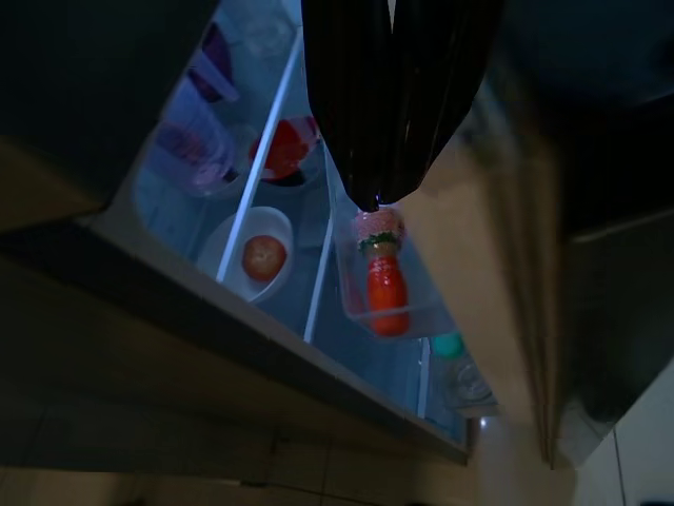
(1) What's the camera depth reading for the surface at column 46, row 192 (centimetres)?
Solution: 8.8 cm
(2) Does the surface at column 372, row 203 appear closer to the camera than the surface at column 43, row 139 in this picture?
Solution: no
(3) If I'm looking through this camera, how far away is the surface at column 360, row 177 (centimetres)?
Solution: 9.3 cm
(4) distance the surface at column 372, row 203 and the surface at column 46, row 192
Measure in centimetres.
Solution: 7.1 cm
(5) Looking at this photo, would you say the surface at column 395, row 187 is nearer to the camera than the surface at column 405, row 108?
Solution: no
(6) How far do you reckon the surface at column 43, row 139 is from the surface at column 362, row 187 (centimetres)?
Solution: 6.4 cm
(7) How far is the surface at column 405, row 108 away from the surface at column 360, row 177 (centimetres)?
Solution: 2.2 cm
